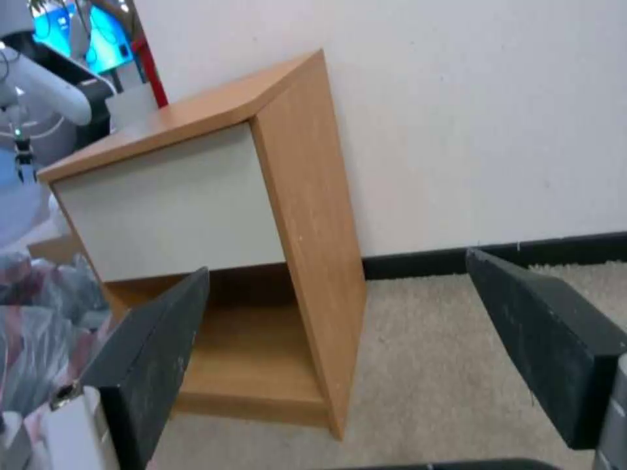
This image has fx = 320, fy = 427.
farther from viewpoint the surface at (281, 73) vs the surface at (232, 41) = The surface at (232, 41).
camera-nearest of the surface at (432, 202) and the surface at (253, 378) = The surface at (253, 378).
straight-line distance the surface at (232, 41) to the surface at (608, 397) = 29.4 inches.
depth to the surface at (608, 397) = 2.9 inches.
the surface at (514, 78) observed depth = 22.8 inches.
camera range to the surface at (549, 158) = 24.4 inches.
